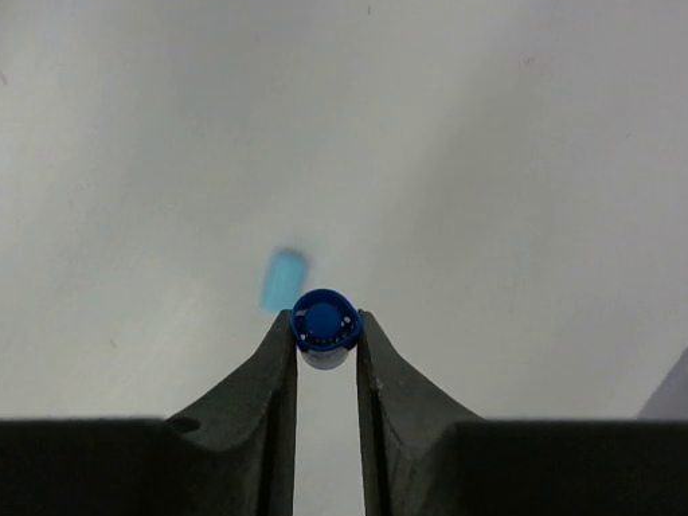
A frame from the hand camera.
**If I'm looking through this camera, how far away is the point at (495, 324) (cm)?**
roughly 42.5cm

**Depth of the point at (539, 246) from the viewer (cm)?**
roughly 41.8cm

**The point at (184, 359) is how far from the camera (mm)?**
roughly 370mm

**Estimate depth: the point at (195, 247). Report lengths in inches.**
roughly 13.9in

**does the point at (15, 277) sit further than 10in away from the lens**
yes

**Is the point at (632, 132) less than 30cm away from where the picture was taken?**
no

